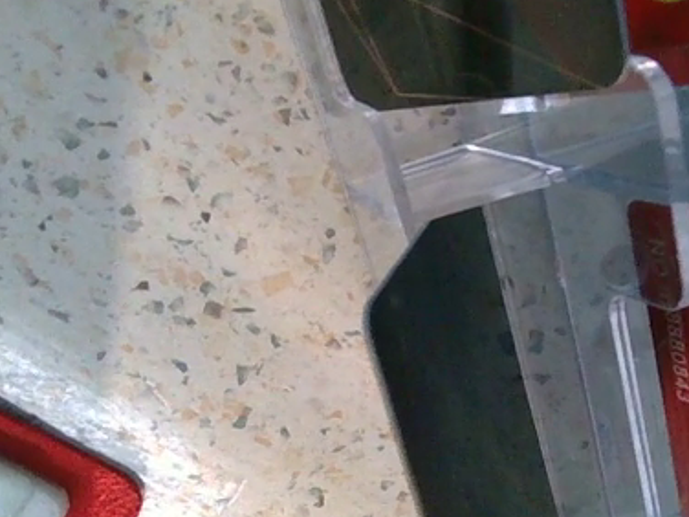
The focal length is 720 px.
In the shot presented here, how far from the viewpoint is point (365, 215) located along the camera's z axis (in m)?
0.120

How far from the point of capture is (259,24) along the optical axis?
11.1 cm

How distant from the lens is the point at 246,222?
0.120 m

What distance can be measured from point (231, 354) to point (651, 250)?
0.233 ft

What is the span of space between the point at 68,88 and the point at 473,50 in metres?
0.062

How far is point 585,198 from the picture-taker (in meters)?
0.106

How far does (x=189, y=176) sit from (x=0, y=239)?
1.20 inches

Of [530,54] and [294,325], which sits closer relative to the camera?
[530,54]

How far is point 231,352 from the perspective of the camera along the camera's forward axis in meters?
0.126

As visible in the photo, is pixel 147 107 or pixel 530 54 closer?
pixel 530 54

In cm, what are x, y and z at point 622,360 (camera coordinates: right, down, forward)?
(4.6, 1.7, 11.3)

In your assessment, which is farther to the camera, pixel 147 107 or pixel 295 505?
pixel 295 505

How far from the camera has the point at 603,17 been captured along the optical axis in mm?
67

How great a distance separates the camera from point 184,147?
0.379 ft

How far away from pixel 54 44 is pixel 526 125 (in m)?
0.071

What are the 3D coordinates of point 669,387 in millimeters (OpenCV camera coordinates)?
(50, 20, 105)

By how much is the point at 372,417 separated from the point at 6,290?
64mm

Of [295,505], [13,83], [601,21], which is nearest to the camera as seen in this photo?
[601,21]

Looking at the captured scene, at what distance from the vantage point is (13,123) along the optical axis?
0.371 ft

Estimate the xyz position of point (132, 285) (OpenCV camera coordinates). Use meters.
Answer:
(-0.034, 0.004, 0.121)

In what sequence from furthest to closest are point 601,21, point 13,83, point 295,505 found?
point 295,505, point 13,83, point 601,21

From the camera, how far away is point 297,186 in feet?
0.389

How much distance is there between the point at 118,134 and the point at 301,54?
0.030m
